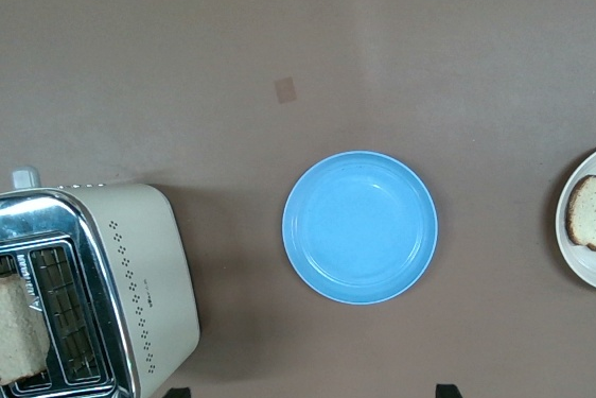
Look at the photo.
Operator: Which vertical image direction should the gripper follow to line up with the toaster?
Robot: up
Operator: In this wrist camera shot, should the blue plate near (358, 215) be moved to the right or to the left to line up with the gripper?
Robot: left
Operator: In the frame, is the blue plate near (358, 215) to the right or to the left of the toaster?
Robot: right
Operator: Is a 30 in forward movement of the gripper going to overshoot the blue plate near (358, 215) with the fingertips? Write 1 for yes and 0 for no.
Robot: 1
